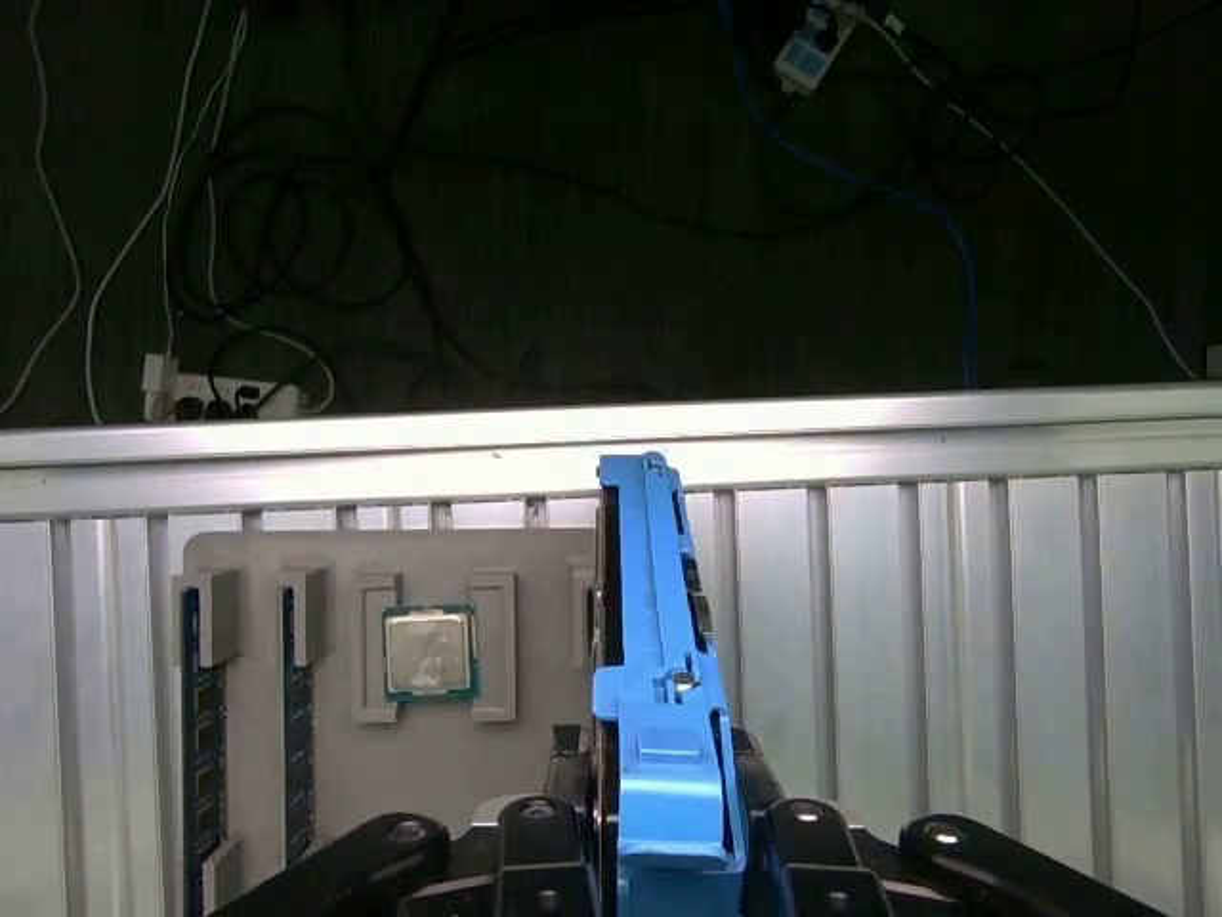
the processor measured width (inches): 1.4
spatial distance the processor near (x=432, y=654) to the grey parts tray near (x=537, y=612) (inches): 1.8
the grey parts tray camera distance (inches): 12.3
